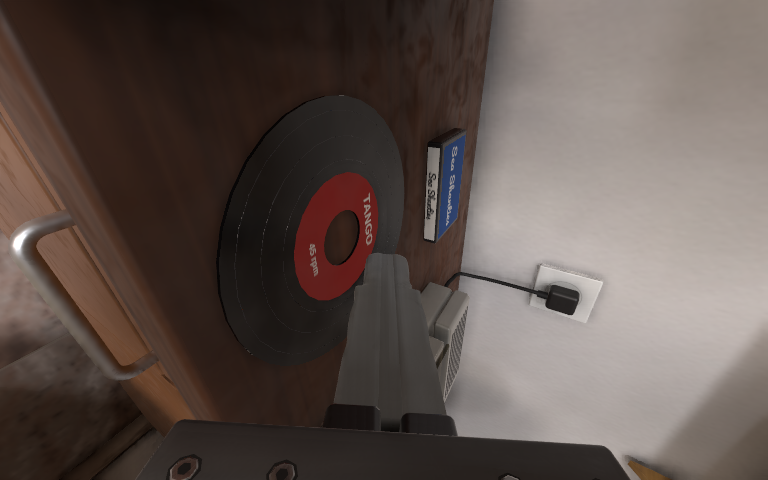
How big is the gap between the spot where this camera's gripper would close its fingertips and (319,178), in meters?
0.06

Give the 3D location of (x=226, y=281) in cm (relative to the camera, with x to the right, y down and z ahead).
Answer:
(-7.1, 1.9, 13.8)

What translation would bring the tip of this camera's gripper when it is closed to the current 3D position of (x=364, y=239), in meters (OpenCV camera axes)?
(-0.016, -0.016, 0.064)

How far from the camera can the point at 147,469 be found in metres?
0.05

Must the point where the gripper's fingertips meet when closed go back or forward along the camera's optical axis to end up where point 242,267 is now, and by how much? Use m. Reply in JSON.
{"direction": "back", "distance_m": 0.024}

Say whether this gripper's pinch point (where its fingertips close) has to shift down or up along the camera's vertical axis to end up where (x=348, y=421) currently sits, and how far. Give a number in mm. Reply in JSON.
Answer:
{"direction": "down", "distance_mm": 24}

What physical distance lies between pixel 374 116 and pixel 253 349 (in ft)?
0.52

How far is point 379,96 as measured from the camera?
206 millimetres

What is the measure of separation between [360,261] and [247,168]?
0.12m

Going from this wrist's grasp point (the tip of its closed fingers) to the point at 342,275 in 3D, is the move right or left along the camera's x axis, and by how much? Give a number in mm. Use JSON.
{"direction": "left", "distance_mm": 31}

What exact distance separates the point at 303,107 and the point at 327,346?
16.1 cm

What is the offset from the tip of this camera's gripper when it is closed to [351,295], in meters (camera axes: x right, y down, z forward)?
(-0.026, 0.027, 0.068)

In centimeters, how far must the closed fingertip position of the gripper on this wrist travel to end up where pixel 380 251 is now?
9.2

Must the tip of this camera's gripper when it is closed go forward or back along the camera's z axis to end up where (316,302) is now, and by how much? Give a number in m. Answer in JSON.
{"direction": "forward", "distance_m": 0.032}

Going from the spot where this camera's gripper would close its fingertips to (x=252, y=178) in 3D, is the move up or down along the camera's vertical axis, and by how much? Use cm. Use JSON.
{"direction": "up", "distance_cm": 4.3}

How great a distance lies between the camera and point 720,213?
0.34 m

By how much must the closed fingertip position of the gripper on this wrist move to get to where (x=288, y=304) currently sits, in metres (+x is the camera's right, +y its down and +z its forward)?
(-0.056, 0.022, 0.009)

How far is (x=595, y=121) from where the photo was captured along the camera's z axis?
36.4 centimetres

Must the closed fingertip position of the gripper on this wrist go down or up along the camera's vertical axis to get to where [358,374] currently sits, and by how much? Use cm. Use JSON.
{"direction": "down", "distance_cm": 2.1}

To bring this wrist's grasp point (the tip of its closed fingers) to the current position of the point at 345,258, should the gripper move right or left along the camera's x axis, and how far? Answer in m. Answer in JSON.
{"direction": "left", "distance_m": 0.029}
